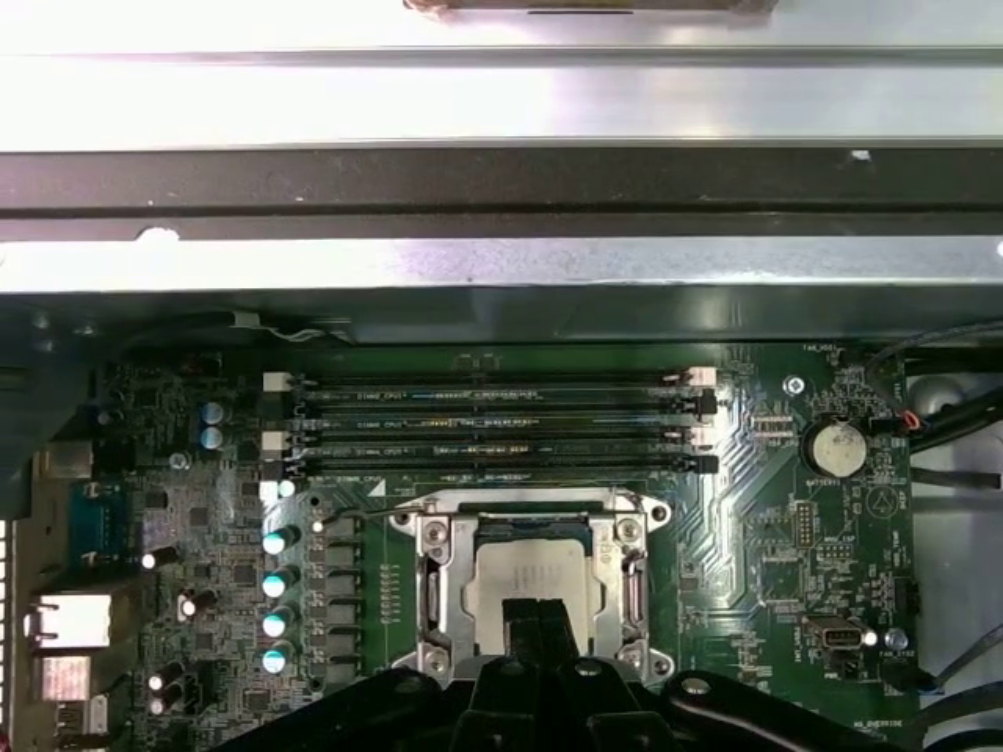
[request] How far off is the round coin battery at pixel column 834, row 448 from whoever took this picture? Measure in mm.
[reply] 225 millimeters
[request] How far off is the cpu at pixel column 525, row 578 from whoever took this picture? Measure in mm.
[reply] 219 millimeters
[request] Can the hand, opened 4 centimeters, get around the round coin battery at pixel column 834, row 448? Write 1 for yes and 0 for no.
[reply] 1
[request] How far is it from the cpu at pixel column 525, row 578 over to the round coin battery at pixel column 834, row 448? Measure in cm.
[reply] 12.2 centimeters
